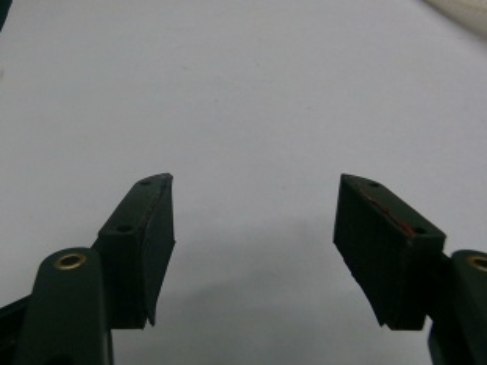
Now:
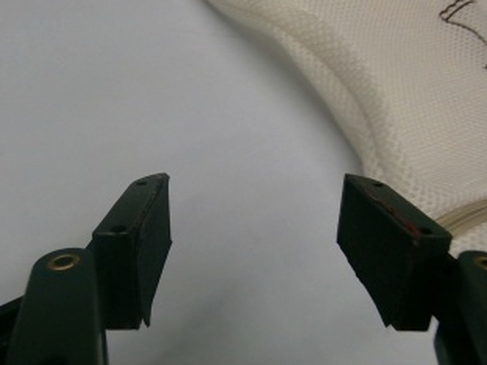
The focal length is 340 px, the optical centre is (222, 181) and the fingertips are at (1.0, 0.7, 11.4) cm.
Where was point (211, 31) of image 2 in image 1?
[458, 36]
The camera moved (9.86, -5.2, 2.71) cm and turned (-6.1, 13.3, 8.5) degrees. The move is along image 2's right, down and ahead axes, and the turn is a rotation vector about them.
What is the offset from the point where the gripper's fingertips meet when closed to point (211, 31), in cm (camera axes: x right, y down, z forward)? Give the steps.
In image 1: (458, 36)
Lens distortion: small
With the camera's turn undone = (458, 36) rotated by (6.1, -13.3, -8.5) degrees = (341, -15)
Disparity in x = 341 − 211 = 130 px
Pixels from centre = 341 − 222 = 119 px
Depth = (focal length × move right − pixels from centre × move ahead) ÷ disparity = (340 × 9.86 − 119 × 2.71) ÷ 130 = (3352.4 − 322.49) ÷ 130 = 3029.91 ÷ 130 = 23.3 cm
Right of the camera = (x − centre x) × depth ÷ focal length = (211 − 222) × 23.3 ÷ 340 = -0.8 cm
Down from the camera = (y − centre y) × depth ÷ focal length = (31 − 181) × 23.3 ÷ 340 = -10.3 cm
Offset = (right, down, depth) − fingertips = (-0.8, -10.3, 23.3) − (1.0, 0.7, 11.4) = (-1.8, -11.0, 11.9) cm
Would the fingertips close on that exact spot? no
